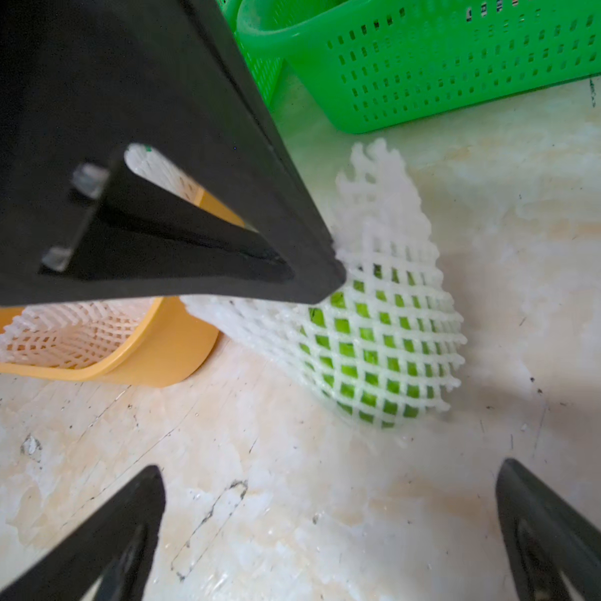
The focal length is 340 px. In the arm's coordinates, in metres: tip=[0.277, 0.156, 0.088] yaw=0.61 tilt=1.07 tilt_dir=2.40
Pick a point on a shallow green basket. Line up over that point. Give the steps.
Shallow green basket: at (391, 61)
Spot straight below the gripper: (387, 502)
Gap right in the image ≈ 0.037 m
Gap up in the image ≈ 0.219 m
Image right, in the arm's axes = (cos(yaw), sin(yaw)) = (cos(0.61), sin(0.61)) = (0.820, 0.573)
Image up, in the arm's axes = (-sin(yaw), cos(yaw)) = (-0.573, 0.820)
Move = gap right × image right + gap up × image up = 0.037 × (0.820, 0.573) + 0.219 × (-0.573, 0.820) = (-0.095, 0.201) m
Goal = tip + move = (0.277, 0.156) + (-0.095, 0.201) = (0.182, 0.357) m
Distance to move = √((-0.095)² + 0.201²) = 0.222 m
Lined up already (within 0.02 m)? 0.222 ≥ 0.02, so no
